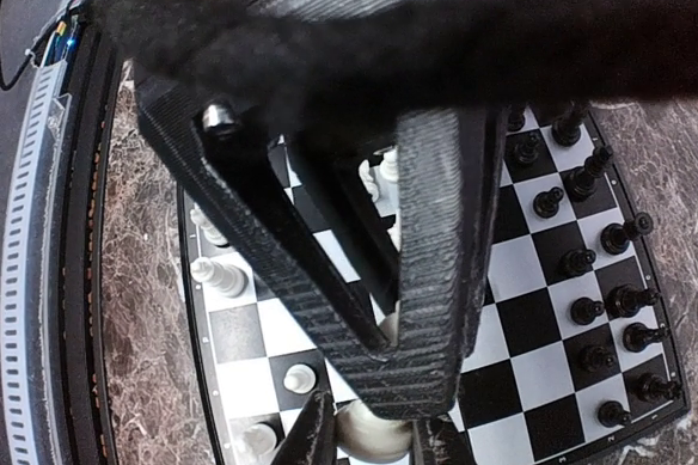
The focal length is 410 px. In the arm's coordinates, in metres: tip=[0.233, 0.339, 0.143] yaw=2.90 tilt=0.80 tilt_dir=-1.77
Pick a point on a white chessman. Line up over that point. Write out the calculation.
White chessman: at (373, 439)
Spot straight below the gripper: (373, 408)
Offset right in the image ≈ 0.000 m
Offset up in the image ≈ -0.005 m
Image right, in the arm's axes = (cos(yaw), sin(yaw)) = (cos(2.90), sin(2.90)) = (-0.971, 0.239)
Image up, in the arm's axes = (-sin(yaw), cos(yaw)) = (-0.239, -0.971)
Move = offset right × image right + offset up × image up = 0.000 × (-0.971, 0.239) + (-0.005) × (-0.239, -0.971) = (0.001, 0.005) m
New position = tip + move = (0.233, 0.339) + (0.001, 0.005) = (0.234, 0.344) m
Length of the move = √(0.001² + 0.005²) = 0.005 m
Lined up already (within 0.02 m)? 0.005 < 0.02, so yes
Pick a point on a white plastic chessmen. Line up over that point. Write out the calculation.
White plastic chessmen: at (301, 378)
Spot straight below the gripper: (373, 408)
Offset right in the image ≈ -0.044 m
Offset up in the image ≈ -0.002 m
Image right, in the arm's axes = (cos(yaw), sin(yaw)) = (cos(2.90), sin(2.90)) = (-0.971, 0.239)
Image up, in the arm's axes = (-sin(yaw), cos(yaw)) = (-0.239, -0.971)
Move = offset right × image right + offset up × image up = -0.044 × (-0.971, 0.239) + (-0.002) × (-0.239, -0.971) = (0.043, -0.009) m
New position = tip + move = (0.233, 0.339) + (0.043, -0.009) = (0.276, 0.330) m
Length of the move = √(0.043² + (-0.009)²) = 0.044 m
Lined up already (within 0.02 m)? 0.044 ≥ 0.02, so no
